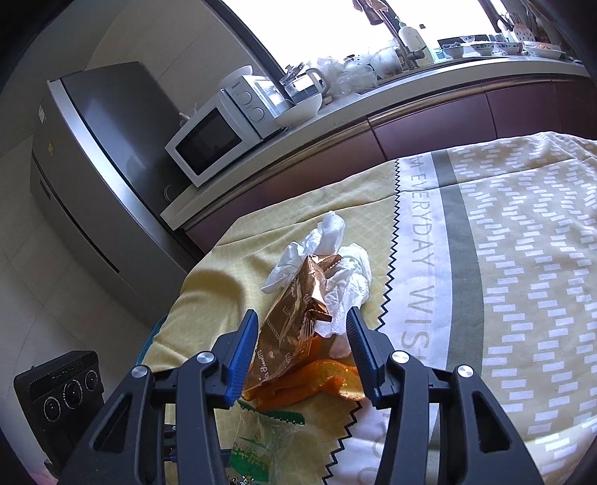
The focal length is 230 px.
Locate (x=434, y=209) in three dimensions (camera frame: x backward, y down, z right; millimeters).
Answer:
(-192, -47, 130)

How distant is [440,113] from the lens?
15.28 inches

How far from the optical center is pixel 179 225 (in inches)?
29.87

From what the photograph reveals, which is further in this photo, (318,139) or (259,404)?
(318,139)

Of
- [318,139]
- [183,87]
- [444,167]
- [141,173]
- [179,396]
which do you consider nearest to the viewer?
[179,396]

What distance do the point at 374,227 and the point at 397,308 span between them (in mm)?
103

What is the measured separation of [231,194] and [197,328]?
0.476 metres

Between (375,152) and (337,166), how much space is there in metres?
0.104

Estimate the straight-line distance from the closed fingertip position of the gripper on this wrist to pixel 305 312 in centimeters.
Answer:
0.9

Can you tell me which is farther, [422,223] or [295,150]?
[295,150]

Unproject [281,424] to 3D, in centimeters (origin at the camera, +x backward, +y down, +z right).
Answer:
(-12.9, 11.5, -1.3)

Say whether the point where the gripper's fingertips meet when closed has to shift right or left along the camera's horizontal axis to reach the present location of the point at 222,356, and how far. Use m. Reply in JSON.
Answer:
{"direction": "left", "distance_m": 0.033}

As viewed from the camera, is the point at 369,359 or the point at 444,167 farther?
the point at 444,167

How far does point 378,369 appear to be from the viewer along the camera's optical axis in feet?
0.241

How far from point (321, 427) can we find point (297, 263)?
130 mm

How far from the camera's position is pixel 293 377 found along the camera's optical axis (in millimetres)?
136

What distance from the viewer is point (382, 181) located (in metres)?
0.267

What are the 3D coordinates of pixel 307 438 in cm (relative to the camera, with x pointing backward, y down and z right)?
(-11.2, 11.4, 0.4)

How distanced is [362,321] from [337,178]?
0.526 meters

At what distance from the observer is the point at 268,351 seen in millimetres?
135

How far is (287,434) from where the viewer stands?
0.120 meters

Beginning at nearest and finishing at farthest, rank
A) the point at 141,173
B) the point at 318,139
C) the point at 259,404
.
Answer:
the point at 259,404 → the point at 318,139 → the point at 141,173

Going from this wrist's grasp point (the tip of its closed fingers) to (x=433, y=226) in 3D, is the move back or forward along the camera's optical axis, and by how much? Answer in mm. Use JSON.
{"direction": "forward", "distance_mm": 50}

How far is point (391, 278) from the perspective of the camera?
171 millimetres

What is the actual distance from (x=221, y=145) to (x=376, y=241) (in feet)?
2.492

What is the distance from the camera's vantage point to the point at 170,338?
0.295 metres

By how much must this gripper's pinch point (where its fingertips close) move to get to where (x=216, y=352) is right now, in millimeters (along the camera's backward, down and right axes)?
(42, 3, -36)
